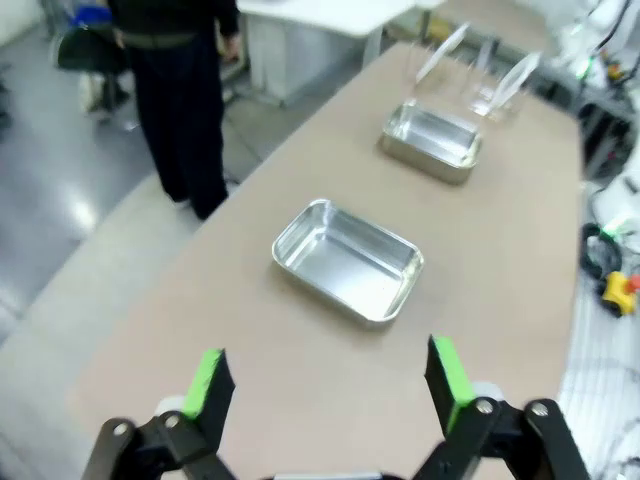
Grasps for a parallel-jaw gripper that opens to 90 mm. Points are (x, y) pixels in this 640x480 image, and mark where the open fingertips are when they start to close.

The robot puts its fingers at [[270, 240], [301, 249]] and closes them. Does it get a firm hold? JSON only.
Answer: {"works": true}

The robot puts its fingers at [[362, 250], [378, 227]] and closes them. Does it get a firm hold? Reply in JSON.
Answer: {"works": true}

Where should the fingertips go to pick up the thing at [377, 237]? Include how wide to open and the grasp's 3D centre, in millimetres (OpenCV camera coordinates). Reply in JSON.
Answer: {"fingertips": [[322, 317], [341, 292]], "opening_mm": 47, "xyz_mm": [16, 79, 480]}

